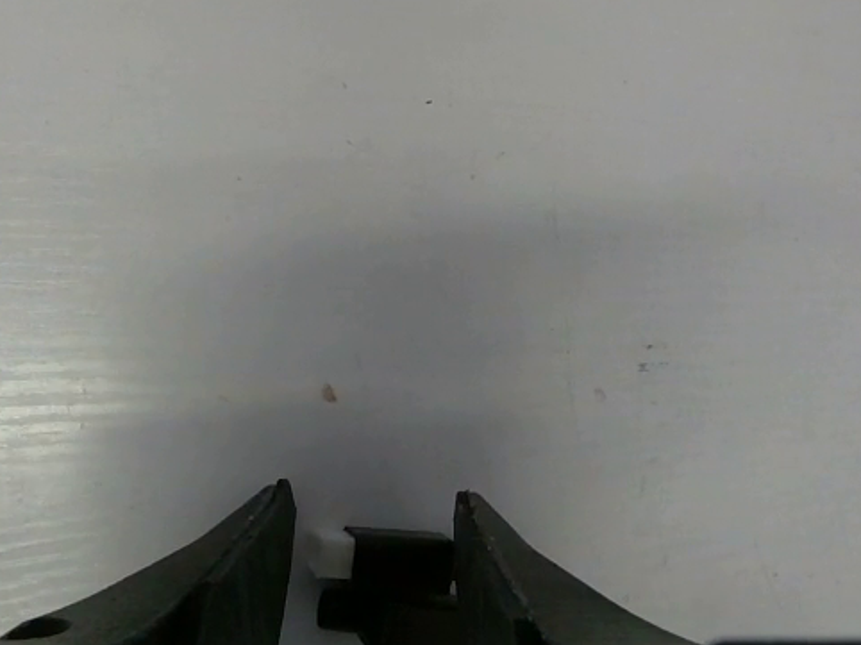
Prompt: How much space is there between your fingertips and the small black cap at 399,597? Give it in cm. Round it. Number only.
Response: 2

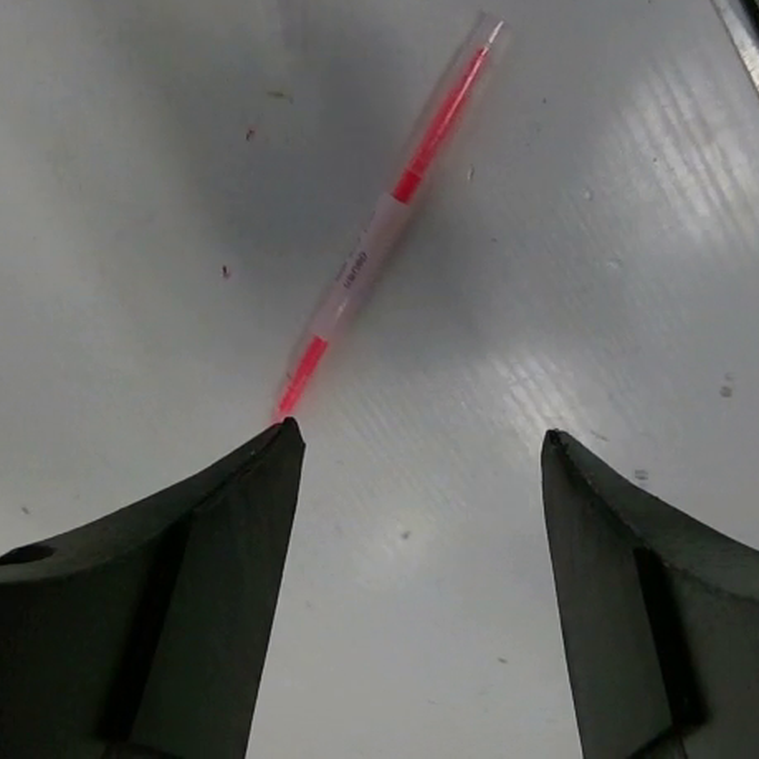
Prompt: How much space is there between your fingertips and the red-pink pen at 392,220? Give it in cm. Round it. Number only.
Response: 8

